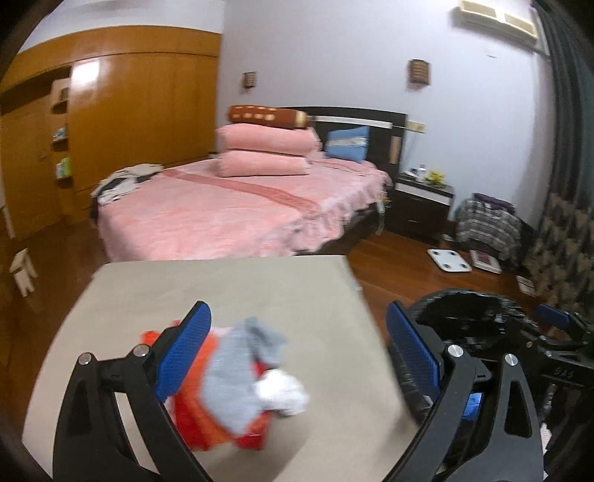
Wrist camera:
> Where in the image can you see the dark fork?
The camera can't see the dark fork from here.
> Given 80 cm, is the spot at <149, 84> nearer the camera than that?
nope
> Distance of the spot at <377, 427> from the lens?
I'd say 18.3 cm.
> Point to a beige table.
<230, 285>
